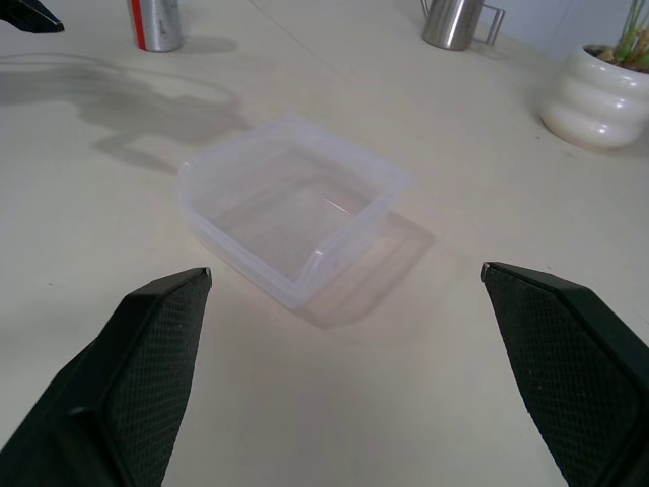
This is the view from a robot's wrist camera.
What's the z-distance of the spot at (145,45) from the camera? 42.9 centimeters
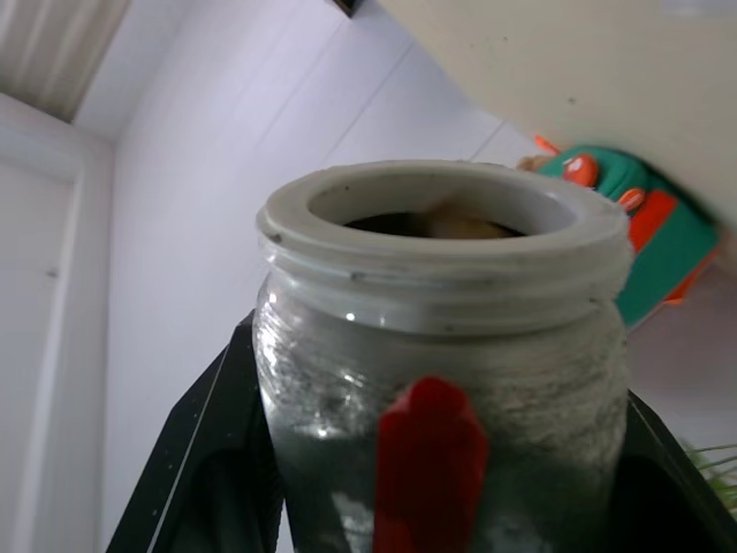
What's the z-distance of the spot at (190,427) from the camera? 6.2 centimeters
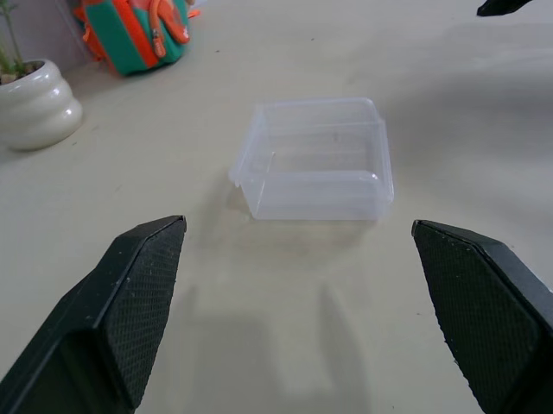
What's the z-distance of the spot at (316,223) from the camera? 22.4 centimeters
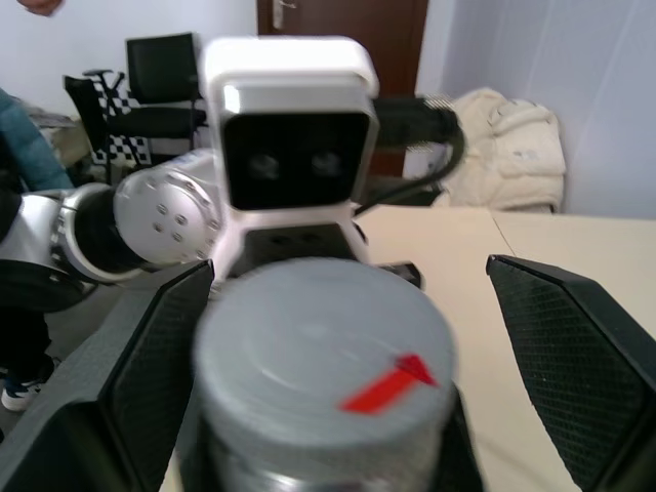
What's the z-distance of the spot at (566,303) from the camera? 7.2 centimeters
